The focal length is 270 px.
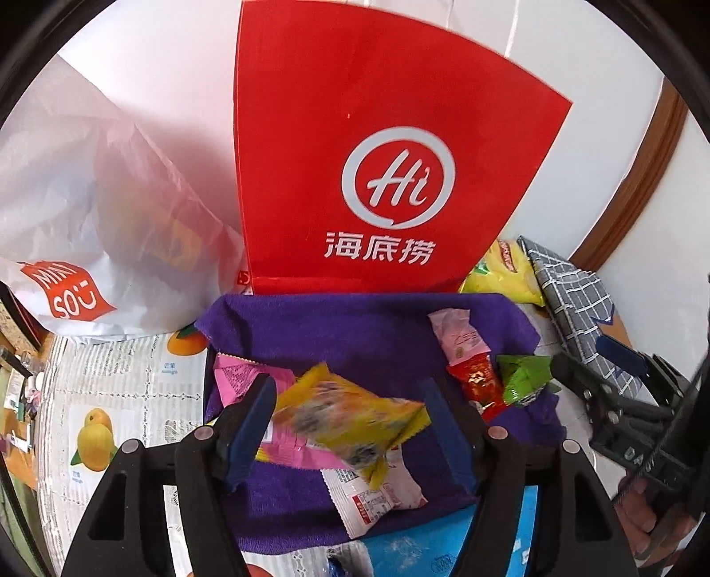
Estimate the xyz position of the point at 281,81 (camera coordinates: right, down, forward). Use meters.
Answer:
(-0.038, -0.124, 0.107)

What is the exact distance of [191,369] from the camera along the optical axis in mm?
221

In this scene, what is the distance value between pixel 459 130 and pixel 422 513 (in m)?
0.274

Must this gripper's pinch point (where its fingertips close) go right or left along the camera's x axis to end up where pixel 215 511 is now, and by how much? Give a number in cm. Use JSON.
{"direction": "left", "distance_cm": 3.2}

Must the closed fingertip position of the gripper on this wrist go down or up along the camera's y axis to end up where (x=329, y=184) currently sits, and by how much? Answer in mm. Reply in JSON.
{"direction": "up", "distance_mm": 119}

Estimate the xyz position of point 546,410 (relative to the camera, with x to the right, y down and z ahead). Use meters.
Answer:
(0.210, 0.109, 0.222)

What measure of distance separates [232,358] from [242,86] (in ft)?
0.662

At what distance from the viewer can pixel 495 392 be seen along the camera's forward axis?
236 millimetres

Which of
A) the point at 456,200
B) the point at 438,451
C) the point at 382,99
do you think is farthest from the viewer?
the point at 438,451

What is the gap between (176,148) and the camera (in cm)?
20.7

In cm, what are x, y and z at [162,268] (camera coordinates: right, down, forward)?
(-14.4, -3.0, 17.3)

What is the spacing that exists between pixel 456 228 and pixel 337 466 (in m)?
0.207

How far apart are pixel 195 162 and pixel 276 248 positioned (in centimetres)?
15.1

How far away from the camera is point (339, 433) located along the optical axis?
0.509 ft

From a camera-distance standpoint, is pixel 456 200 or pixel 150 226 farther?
pixel 456 200

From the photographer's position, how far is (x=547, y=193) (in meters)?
0.341

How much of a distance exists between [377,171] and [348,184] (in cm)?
2.3

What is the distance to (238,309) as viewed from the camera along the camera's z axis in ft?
0.779

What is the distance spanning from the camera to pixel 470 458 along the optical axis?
0.066 metres

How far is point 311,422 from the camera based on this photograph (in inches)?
6.15

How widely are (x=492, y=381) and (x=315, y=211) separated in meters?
0.228

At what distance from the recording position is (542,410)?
8.83 inches

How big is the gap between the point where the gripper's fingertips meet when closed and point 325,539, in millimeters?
121

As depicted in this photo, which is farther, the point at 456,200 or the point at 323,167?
the point at 456,200

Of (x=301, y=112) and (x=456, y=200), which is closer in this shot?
(x=301, y=112)

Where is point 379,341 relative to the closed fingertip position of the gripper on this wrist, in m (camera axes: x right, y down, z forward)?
(0.030, -0.001, 0.143)

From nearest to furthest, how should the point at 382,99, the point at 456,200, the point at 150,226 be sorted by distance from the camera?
the point at 382,99 → the point at 150,226 → the point at 456,200
